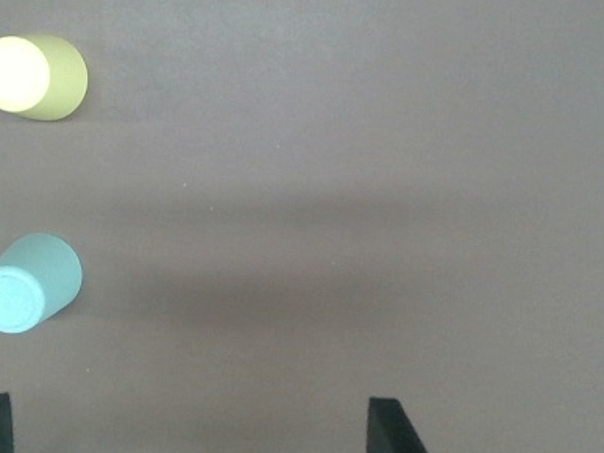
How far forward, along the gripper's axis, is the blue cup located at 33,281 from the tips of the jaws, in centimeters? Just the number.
31.5
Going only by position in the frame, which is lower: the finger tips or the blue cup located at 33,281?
the finger tips
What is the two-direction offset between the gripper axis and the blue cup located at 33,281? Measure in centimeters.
left 14.8 and down 4.9
